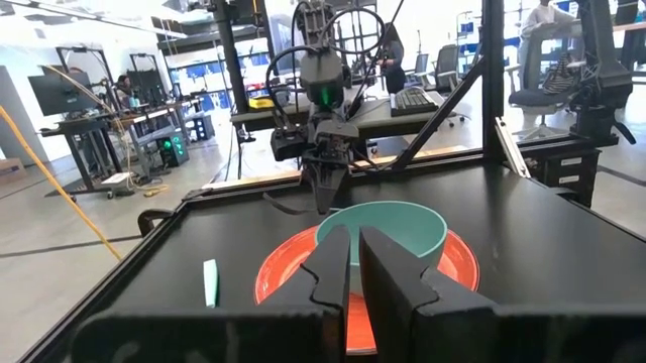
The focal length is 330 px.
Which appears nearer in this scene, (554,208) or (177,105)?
(554,208)

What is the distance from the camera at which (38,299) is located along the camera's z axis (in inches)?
75.25

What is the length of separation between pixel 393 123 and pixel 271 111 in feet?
1.413

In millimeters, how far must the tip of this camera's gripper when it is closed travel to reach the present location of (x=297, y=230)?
469

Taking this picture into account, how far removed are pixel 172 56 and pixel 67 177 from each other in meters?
2.092

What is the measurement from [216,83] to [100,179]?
2023mm

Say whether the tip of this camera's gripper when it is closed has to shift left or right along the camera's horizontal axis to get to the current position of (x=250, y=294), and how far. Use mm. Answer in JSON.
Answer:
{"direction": "left", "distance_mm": 107}

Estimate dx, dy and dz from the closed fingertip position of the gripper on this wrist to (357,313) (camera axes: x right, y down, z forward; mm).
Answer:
(23, 114, 228)

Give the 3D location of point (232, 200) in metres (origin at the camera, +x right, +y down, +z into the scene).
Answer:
(-0.215, 0.036, 0.756)

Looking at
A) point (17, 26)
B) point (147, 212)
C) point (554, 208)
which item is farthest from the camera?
point (17, 26)

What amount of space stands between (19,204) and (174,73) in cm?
247.7

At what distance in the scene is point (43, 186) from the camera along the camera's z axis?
4486 millimetres

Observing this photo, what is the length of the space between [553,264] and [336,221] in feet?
0.864

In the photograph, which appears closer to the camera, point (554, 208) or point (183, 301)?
point (183, 301)

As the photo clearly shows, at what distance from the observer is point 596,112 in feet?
2.324

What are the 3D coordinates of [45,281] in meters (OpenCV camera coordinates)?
(-1.805, 0.629, 2.087)

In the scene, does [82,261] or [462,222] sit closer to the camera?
[462,222]

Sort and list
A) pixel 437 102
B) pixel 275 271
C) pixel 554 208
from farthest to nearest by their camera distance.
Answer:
pixel 437 102 → pixel 554 208 → pixel 275 271

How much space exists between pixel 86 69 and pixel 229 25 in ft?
12.574

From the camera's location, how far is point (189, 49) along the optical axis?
4595 millimetres

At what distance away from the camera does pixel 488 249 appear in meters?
0.433

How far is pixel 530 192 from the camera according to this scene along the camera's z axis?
0.562m

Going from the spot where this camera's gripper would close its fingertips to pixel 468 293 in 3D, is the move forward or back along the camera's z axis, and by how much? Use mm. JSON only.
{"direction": "back", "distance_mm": 47}

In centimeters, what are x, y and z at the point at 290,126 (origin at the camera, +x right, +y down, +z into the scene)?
(-5.3, -8.6, 48.8)

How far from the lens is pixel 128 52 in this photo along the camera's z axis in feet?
14.790

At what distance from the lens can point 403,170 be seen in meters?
0.745

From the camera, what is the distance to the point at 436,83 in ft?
12.851
